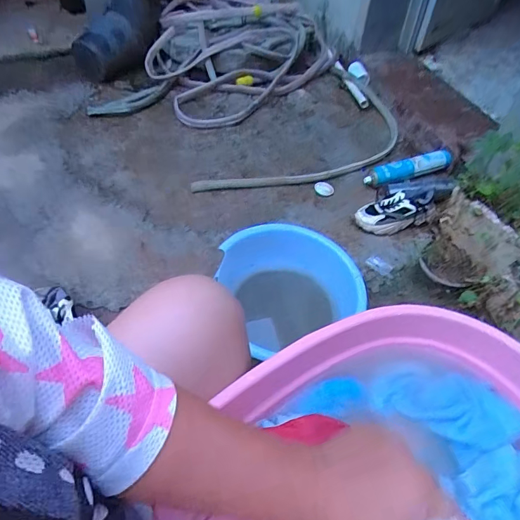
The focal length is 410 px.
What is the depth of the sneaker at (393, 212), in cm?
115.6
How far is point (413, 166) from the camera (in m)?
1.26
